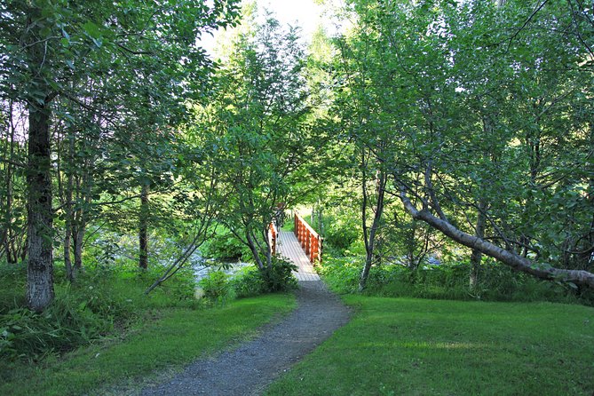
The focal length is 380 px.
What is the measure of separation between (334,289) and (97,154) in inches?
299

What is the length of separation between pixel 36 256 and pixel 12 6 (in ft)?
11.9

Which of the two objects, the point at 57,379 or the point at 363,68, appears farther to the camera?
the point at 363,68

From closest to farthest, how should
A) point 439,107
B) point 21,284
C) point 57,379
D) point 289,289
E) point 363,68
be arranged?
point 57,379
point 439,107
point 21,284
point 363,68
point 289,289

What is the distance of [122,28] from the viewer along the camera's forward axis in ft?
17.3

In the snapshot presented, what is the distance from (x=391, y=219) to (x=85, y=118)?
7.62 metres

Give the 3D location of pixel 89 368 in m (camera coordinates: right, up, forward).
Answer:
(-2.48, -2.04, 4.56)

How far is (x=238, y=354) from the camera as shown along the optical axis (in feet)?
18.0

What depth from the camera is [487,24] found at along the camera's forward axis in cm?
684

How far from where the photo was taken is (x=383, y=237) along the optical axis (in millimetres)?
10125

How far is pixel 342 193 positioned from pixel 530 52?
6.16 metres

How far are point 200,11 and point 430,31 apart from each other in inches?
164

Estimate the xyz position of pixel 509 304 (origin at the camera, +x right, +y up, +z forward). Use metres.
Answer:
(4.65, -2.32, 8.37)

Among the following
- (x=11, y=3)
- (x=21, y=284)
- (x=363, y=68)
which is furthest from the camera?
(x=363, y=68)

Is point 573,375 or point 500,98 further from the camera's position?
point 500,98

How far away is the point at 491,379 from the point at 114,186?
193 inches

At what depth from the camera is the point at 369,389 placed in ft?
13.1

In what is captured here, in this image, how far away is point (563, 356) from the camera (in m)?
4.79

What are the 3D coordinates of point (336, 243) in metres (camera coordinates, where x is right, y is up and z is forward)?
(1.82, -2.13, 17.81)

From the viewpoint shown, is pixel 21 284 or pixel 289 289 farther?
pixel 289 289

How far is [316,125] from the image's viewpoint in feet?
30.9

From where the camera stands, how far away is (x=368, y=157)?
904cm

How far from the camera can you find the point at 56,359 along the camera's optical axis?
4.93 m
